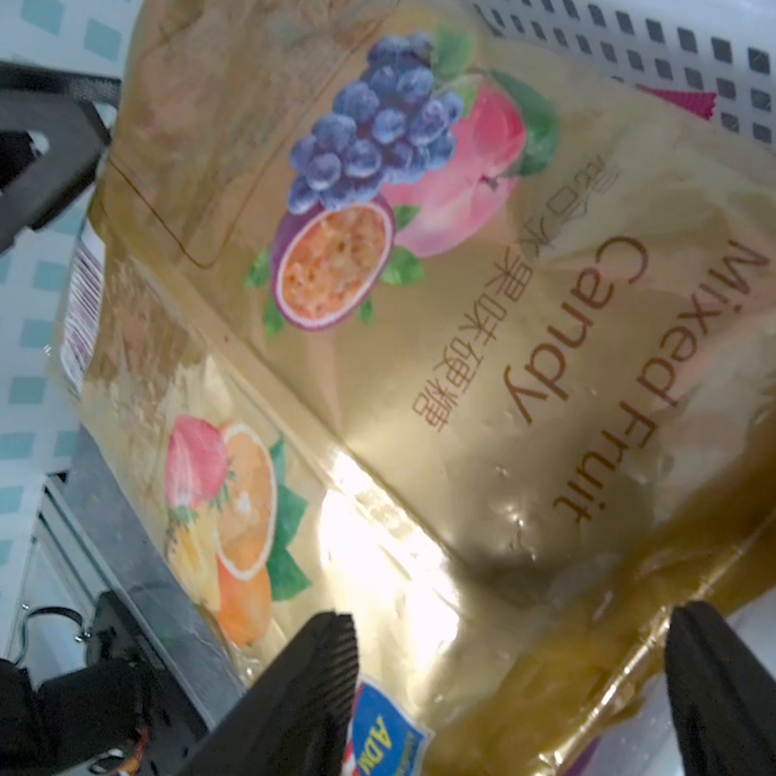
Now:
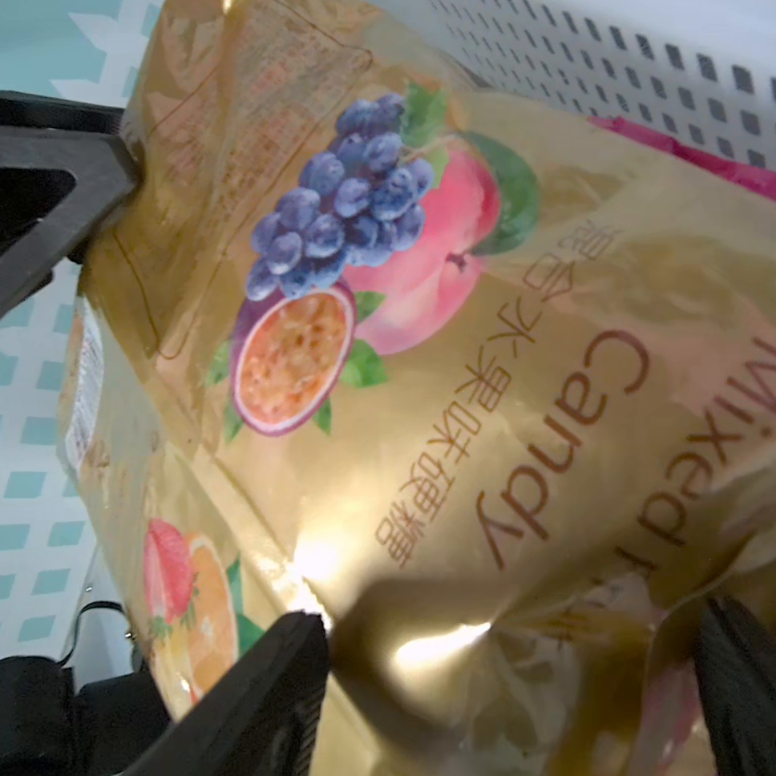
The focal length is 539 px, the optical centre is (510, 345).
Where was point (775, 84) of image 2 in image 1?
[620, 15]
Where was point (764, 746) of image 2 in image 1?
on the gripper
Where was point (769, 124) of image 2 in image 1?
[622, 50]
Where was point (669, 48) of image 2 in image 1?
out of view
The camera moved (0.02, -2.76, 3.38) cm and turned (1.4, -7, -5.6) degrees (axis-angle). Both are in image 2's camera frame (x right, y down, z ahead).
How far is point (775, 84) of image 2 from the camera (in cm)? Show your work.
In image 1: (620, 15)
Lens distortion: small, but non-square pixels can throw off triangulation
Depth by eye ~ 12.3 cm
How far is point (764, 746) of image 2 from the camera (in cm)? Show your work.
In image 1: it moves with the camera, so can't triangulate
Depth by eye ~ 7.4 cm
